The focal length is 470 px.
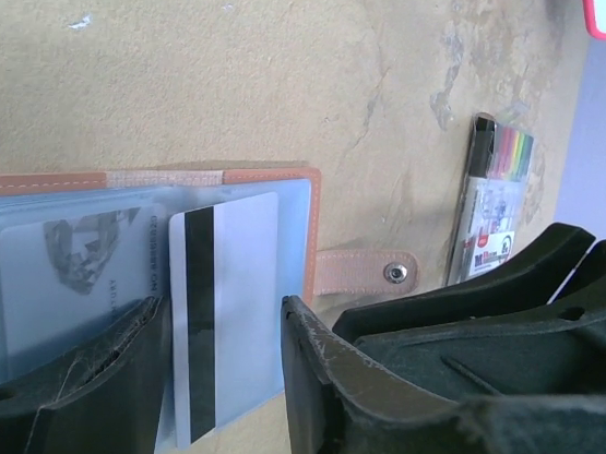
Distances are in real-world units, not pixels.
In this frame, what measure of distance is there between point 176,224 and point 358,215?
0.406 ft

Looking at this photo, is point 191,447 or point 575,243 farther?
point 575,243

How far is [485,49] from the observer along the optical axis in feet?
1.12

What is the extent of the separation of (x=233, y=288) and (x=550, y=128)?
0.45 meters

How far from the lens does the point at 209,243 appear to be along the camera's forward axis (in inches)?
6.23

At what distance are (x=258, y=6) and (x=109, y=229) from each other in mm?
99

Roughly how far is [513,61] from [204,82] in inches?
12.36

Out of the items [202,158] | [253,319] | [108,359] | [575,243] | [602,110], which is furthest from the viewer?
[602,110]

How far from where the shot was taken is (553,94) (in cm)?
49.0

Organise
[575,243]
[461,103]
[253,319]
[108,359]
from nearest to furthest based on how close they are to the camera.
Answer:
[108,359] < [253,319] < [575,243] < [461,103]

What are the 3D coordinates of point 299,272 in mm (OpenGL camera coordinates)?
(-2, -20, -212)

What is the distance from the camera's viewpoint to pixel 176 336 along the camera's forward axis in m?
0.15

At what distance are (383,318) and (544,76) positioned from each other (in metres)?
0.35

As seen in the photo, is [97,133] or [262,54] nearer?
[97,133]

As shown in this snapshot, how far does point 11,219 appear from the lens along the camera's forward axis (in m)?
0.11

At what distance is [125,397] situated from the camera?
0.290 feet

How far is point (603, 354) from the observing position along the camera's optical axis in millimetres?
179

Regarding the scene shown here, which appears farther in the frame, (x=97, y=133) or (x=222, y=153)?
(x=222, y=153)

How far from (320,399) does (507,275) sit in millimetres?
170

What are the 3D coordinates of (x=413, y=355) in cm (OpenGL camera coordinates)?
(4.1, -4.8, -18.3)

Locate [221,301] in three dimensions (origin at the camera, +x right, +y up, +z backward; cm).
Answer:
(-3.0, -2.7, -16.8)

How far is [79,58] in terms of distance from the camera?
0.402ft

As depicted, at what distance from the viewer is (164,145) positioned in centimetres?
14.9
